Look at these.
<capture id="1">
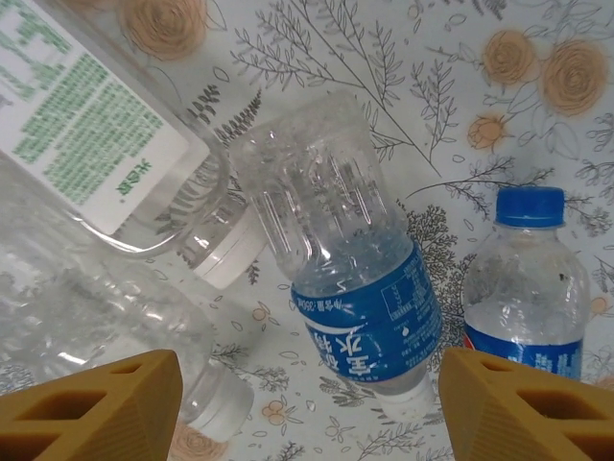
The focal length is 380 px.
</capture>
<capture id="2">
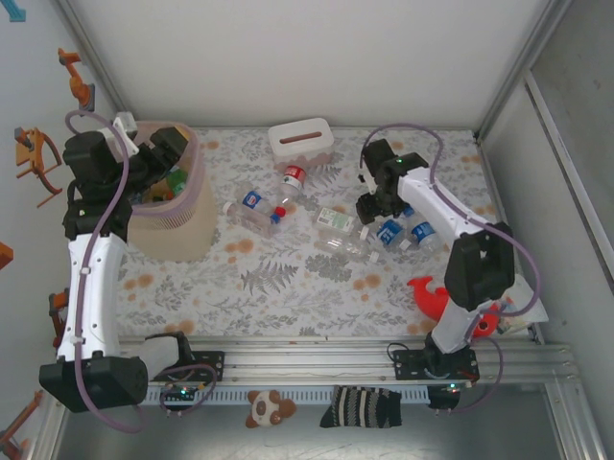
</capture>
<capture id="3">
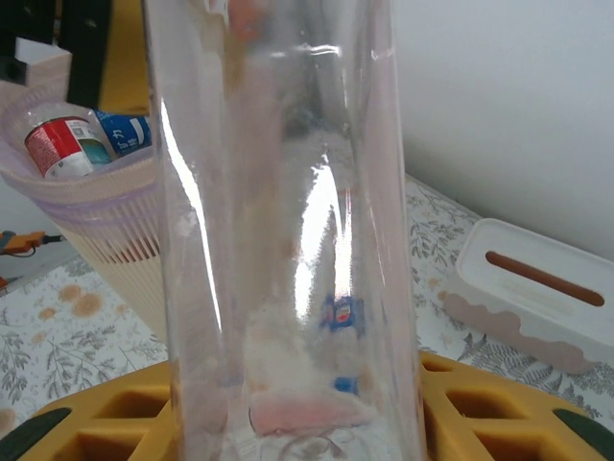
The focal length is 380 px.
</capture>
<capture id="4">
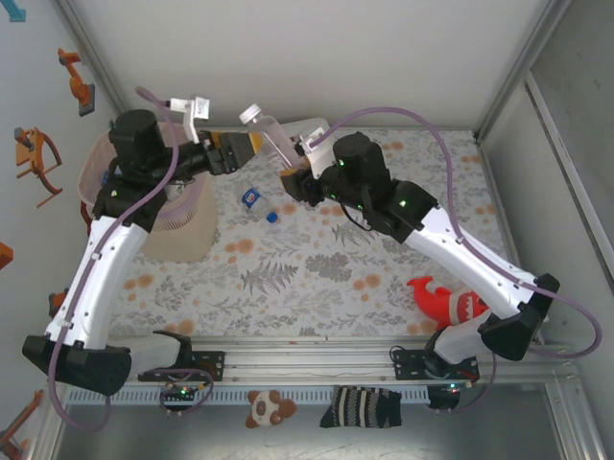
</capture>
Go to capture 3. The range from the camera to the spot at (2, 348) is 50.1 centimeters.
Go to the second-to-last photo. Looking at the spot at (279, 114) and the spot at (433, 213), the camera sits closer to the spot at (279, 114).
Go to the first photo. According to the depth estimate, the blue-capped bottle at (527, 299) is 17.9 centimeters from the camera.
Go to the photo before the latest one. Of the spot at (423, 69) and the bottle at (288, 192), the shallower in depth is the bottle at (288, 192).
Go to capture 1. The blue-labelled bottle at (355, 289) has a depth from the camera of 15.3 centimeters.
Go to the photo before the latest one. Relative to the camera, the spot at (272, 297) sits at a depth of 6.0 centimeters.
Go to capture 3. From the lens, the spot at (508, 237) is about 49.0 centimeters away.
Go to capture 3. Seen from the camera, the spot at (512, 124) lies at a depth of 55.7 centimeters.
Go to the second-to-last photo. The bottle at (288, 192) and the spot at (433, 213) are 62.2 centimeters apart.
